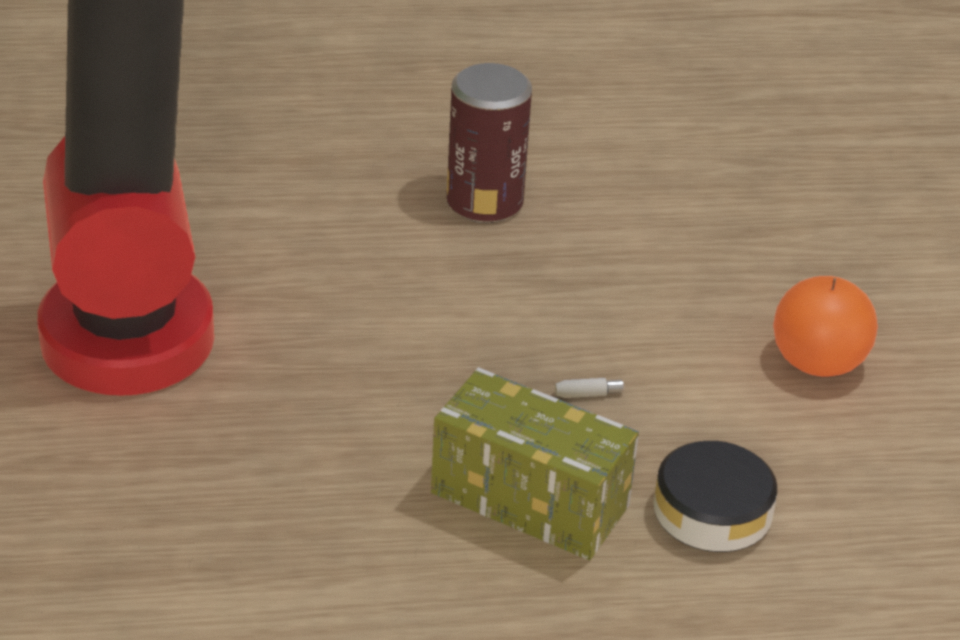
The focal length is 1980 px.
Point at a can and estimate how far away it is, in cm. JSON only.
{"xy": [488, 142], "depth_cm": 161.6}
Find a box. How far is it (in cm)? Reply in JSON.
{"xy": [533, 462], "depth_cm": 135.0}
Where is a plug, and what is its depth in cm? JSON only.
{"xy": [588, 387], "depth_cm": 150.1}
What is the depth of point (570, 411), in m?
1.385
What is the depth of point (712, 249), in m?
1.660
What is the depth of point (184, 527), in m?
1.384
